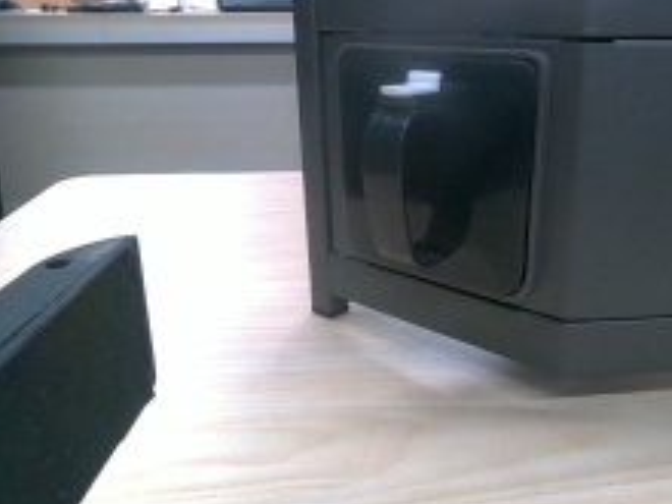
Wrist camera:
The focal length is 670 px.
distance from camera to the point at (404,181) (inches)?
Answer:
9.2 inches
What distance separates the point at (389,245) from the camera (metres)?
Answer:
0.251 metres
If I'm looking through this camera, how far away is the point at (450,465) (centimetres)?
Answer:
22.3 centimetres
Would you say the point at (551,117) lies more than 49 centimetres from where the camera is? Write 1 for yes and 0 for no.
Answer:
0
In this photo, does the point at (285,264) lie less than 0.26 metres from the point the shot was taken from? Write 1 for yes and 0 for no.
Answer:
0
